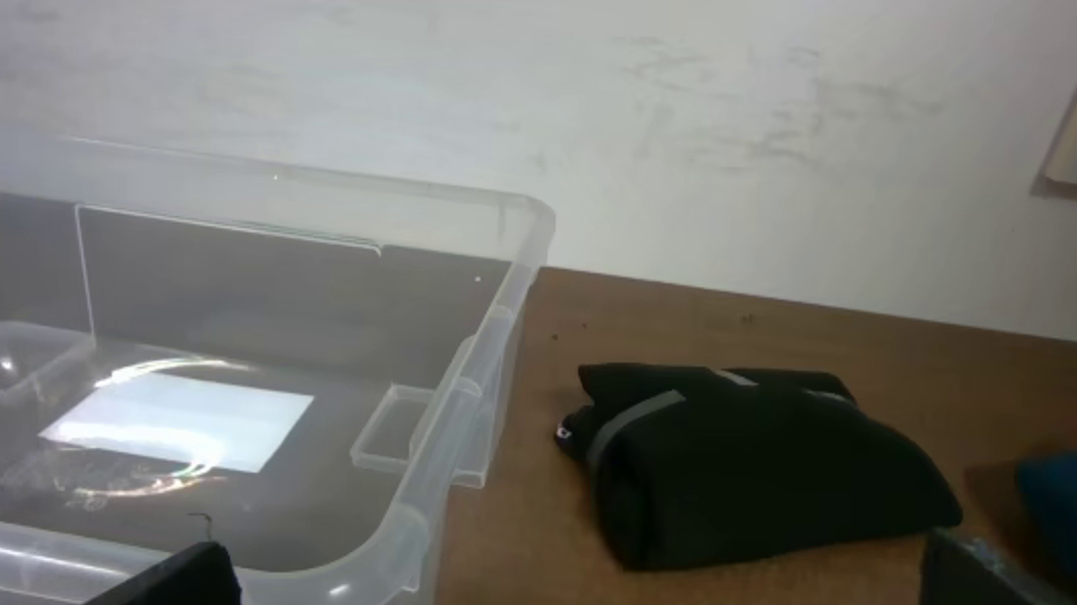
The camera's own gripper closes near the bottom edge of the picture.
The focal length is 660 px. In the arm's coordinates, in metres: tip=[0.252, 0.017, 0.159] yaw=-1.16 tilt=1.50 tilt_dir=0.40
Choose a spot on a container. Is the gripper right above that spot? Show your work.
Container: at (212, 328)
Where the gripper would land: below the image
Gap right in the image ≈ -0.208 m
Gap up in the image ≈ 0.308 m
Image right, in the arm's axes = (cos(yaw), sin(yaw)) = (cos(-1.16), sin(-1.16)) = (0.399, -0.917)
Image up, in the arm's axes = (-sin(yaw), cos(yaw)) = (0.917, 0.399)
Move = gap right * image right + gap up * image up = -0.208 * (0.399, -0.917) + 0.308 * (0.917, 0.399) = (0.199, 0.314) m
Goal = tip + move = (0.252, 0.017) + (0.199, 0.314) = (0.451, 0.331) m
Length of the move = sqrt(0.199^2 + 0.314^2) = 0.372 m
Lined up (within 0.02 m)? 0.372 >= 0.02, so no
